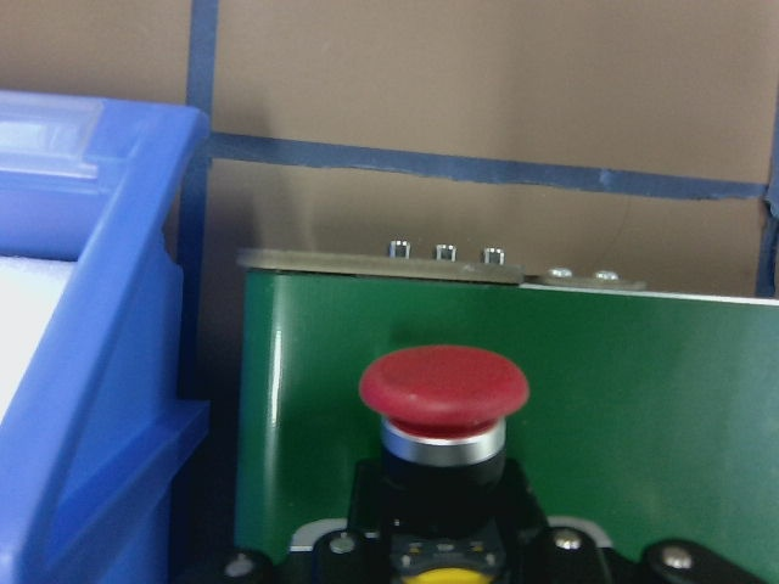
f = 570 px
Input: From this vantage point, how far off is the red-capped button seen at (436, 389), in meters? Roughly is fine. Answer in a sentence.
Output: Seen from the camera, the red-capped button seen at (436, 389) lies at a depth of 0.13m.
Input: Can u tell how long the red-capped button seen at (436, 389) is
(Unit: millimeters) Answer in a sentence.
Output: The longest side of the red-capped button seen at (436, 389) is approximately 41mm.
